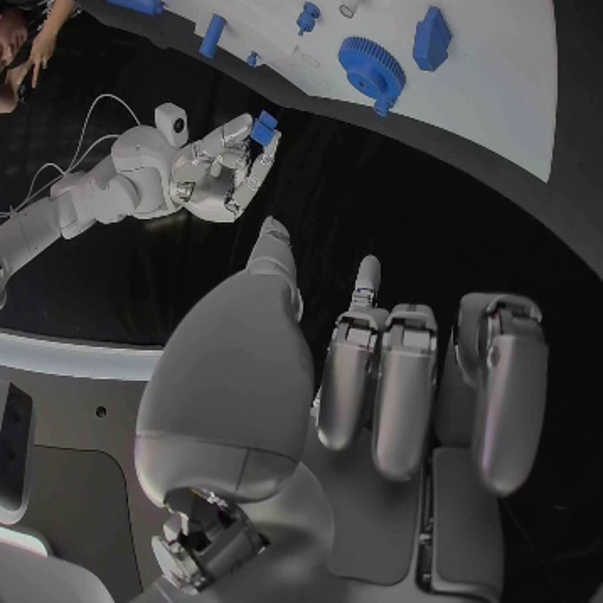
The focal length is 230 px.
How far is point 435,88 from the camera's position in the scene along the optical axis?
0.129 m

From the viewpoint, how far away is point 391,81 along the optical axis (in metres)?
0.143

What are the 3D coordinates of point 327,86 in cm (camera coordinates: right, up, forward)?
(3.7, 23.7, 26.0)

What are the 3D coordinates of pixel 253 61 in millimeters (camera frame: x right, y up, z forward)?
(-62, 246, 225)

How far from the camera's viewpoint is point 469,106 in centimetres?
11.7

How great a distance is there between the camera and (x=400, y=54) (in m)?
0.120

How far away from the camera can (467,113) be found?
0.126 meters

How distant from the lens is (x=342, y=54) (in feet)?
0.476

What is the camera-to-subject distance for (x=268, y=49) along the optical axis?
0.654 ft

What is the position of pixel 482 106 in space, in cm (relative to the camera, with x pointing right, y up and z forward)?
(12.7, 10.6, 10.6)

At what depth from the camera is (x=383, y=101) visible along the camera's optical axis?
17.9cm

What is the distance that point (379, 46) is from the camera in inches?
4.89
